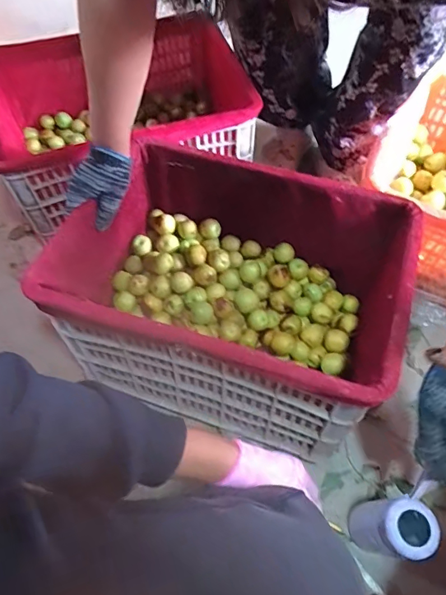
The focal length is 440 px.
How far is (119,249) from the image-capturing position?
75.2 centimetres

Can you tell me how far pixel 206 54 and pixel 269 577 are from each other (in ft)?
3.145

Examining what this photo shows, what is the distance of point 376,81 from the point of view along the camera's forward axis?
27.28 inches

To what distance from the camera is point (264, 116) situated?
0.886 meters

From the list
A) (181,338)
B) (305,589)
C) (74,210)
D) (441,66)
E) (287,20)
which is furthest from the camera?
(441,66)

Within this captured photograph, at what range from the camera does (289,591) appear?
0.282 meters

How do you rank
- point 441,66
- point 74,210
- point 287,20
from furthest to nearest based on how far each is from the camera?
point 441,66 → point 287,20 → point 74,210

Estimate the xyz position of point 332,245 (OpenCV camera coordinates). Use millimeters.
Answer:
(200, -95, 789)

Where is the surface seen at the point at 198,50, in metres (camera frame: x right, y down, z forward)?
(-0.053, -0.528, 0.924)

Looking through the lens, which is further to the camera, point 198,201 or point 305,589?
point 198,201

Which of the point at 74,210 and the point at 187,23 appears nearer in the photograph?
the point at 74,210

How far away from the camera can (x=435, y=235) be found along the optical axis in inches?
27.47

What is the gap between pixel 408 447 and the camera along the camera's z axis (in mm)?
745

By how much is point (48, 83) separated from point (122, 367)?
0.688m

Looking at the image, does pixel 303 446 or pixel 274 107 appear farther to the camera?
pixel 274 107

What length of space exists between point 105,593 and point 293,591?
0.133 metres

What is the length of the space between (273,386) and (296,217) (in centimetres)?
32.3

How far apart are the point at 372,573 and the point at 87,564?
51.0 cm

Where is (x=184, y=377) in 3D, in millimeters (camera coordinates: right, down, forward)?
(-58, 120, 660)

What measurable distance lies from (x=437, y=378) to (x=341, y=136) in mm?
538

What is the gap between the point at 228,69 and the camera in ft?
3.186

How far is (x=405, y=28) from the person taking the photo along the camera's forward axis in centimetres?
58.8

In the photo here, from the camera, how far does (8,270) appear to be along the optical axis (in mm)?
936
